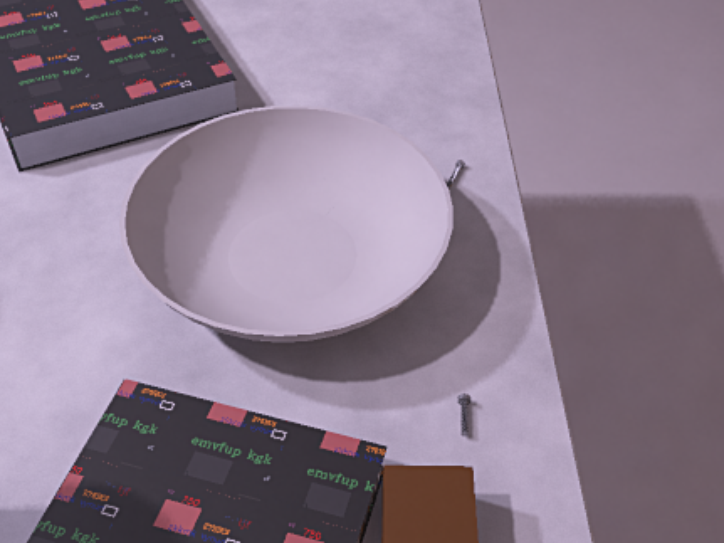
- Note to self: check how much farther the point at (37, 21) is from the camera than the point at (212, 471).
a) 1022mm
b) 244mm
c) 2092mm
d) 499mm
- b)
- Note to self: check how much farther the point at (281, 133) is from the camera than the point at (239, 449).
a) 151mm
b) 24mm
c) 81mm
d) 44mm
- a)
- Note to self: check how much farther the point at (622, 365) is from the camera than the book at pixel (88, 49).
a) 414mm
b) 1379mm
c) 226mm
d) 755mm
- d)
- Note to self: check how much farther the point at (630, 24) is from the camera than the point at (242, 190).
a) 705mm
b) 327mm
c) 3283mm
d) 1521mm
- d)
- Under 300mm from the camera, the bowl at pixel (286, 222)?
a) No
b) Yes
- a)
